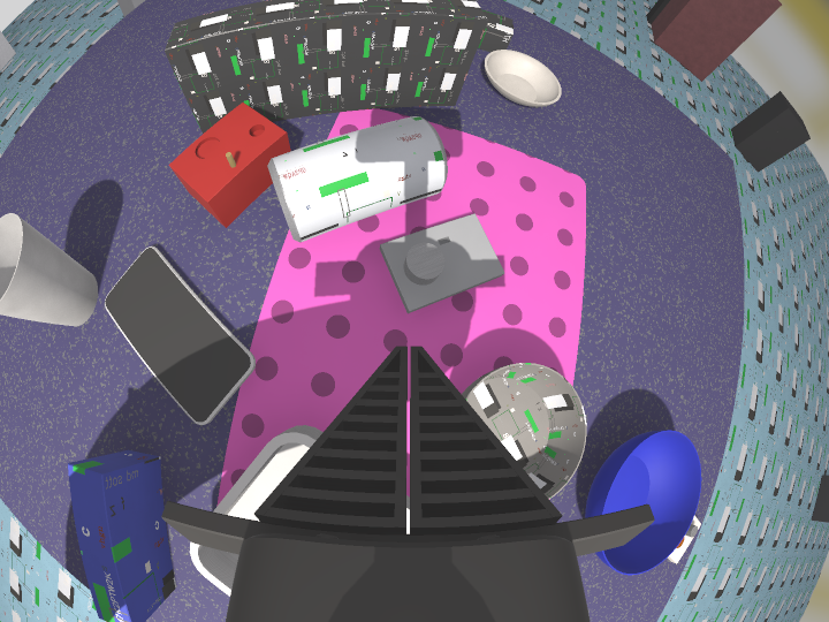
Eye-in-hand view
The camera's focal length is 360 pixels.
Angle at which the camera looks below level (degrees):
75
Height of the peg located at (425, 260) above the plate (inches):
0.6
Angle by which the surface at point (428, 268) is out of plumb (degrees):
90
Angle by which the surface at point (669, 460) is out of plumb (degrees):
33
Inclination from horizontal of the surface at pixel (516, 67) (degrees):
42
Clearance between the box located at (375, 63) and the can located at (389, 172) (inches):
2.2
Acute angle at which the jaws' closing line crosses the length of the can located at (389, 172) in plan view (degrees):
26
